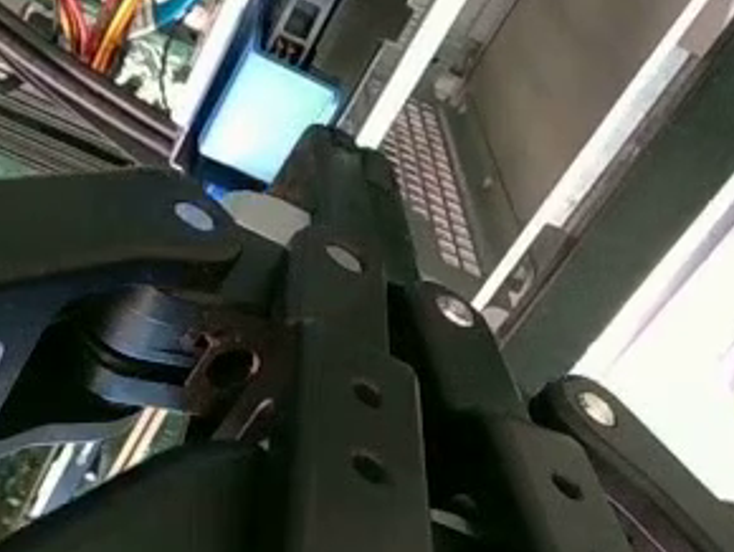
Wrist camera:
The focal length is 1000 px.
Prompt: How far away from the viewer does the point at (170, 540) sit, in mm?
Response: About 77 mm.

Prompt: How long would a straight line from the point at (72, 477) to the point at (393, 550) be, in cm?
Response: It comes to 30.2 cm.

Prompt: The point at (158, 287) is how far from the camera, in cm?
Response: Close to 10.9 cm.

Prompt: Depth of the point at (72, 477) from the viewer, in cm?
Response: Looks like 35.4 cm.

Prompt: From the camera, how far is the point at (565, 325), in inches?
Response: Maybe 8.9 in.

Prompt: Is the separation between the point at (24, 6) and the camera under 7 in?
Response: no

